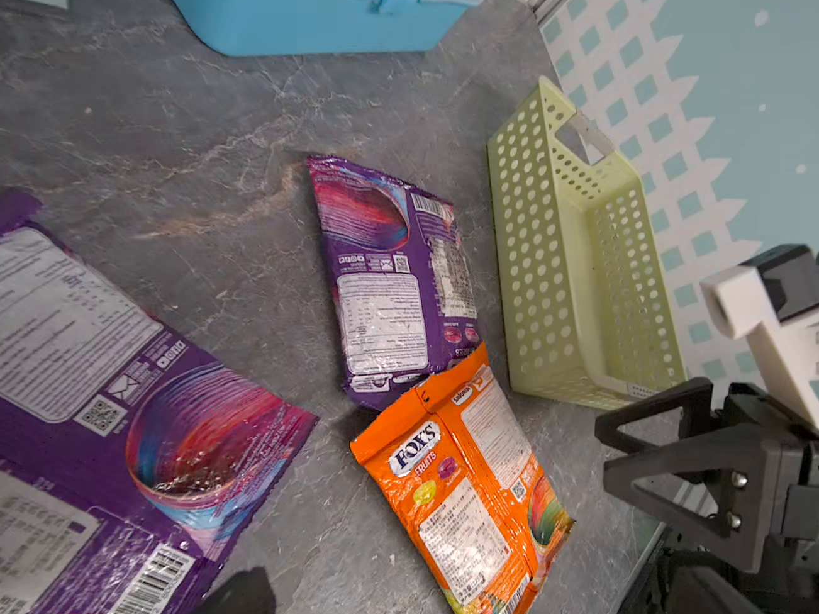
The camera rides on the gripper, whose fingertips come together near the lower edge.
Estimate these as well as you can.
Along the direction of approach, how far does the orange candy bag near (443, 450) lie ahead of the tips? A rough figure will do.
Roughly 17 centimetres ahead of the tips.
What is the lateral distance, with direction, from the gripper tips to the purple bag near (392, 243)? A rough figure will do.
Roughly 5 centimetres to the left.
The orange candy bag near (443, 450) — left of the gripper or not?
Yep
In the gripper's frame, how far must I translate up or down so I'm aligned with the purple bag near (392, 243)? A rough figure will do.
The up/down move of the end effector in its own frame that lines it up with the purple bag near (392, 243) is 2 centimetres up.
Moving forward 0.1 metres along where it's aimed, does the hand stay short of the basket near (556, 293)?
Yep
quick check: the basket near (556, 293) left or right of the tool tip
Right, that's it.
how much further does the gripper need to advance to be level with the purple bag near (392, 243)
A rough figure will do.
Something like 24 centimetres.
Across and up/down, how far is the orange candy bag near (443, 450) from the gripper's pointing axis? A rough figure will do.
Move the gripper 1 centimetre to the left and 9 centimetres down.
